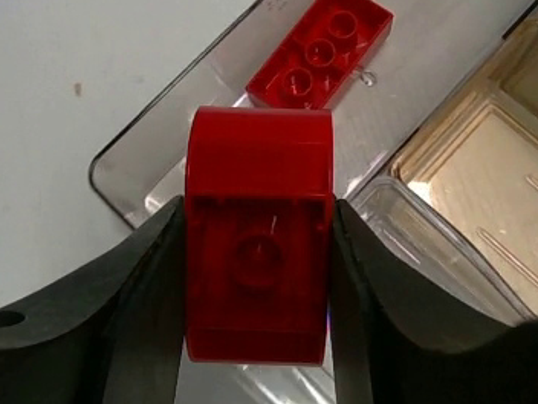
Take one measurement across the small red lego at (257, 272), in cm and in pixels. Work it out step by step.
Actual size: about 5.8 cm
Edge pixels: (255, 362), (261, 110)
Apparent size = sqrt((261 - 255)^2 + (362 - 110)^2) = 252 px
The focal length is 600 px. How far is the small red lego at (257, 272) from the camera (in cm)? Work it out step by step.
Depth = focal length * actual size / apparent size = 600 * 5.8 / 252 = 13.8 cm
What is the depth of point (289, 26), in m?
0.259
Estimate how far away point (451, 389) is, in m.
0.047
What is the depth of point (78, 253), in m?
0.263
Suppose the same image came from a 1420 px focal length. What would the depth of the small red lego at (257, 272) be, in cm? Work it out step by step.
Depth = focal length * actual size / apparent size = 1420 * 5.8 / 252 = 32.7 cm
